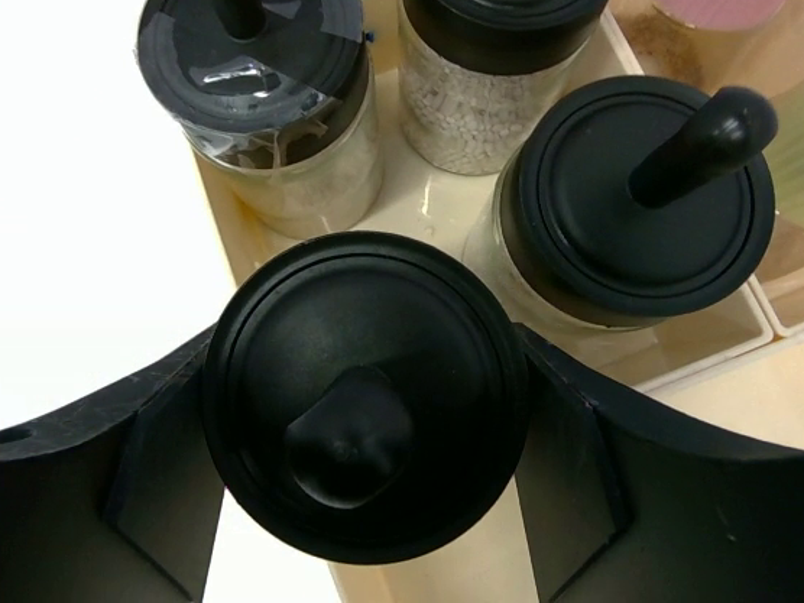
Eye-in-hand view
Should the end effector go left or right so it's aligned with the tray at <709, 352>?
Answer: right
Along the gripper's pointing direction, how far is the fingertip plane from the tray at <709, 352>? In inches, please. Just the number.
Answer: 0.4
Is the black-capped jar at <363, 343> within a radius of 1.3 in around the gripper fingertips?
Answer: No.
